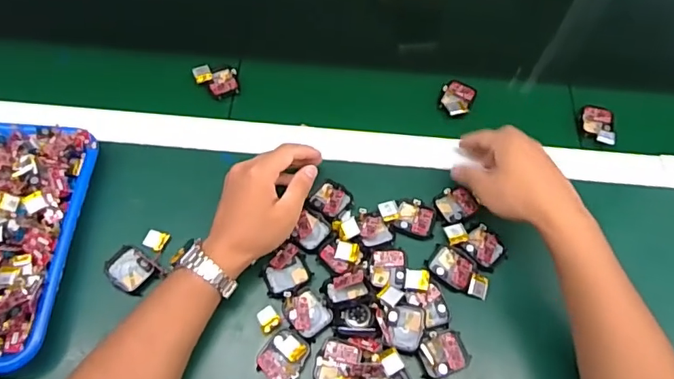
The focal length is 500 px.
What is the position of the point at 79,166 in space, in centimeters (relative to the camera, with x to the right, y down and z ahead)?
(-26.7, -2.4, 51.5)

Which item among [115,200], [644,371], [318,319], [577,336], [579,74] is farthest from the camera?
[579,74]

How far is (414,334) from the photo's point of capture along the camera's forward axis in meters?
0.461

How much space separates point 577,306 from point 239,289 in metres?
0.297

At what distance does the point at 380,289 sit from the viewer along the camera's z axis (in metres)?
0.475

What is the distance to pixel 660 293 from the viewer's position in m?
0.568

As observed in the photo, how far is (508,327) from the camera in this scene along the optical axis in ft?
1.600

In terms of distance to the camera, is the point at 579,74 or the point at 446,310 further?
the point at 579,74

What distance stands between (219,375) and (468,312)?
0.242m

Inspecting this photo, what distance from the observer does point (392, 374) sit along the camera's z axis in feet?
1.443

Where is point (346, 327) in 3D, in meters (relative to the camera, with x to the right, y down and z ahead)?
(0.009, 0.128, 0.464)

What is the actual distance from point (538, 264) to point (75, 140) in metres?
0.481

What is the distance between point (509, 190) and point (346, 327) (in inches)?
7.59

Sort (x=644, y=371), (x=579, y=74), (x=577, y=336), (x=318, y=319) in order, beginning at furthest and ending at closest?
(x=579, y=74)
(x=318, y=319)
(x=577, y=336)
(x=644, y=371)

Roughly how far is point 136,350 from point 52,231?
162mm

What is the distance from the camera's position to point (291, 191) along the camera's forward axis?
46.6cm

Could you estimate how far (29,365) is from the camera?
0.425 meters

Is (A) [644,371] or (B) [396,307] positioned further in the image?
(B) [396,307]

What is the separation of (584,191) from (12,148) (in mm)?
663

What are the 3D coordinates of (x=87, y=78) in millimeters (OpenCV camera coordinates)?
(-331, -146, 661)

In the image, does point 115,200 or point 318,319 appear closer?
point 318,319

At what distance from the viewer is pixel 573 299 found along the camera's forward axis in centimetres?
41.6

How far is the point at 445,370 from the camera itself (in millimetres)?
447
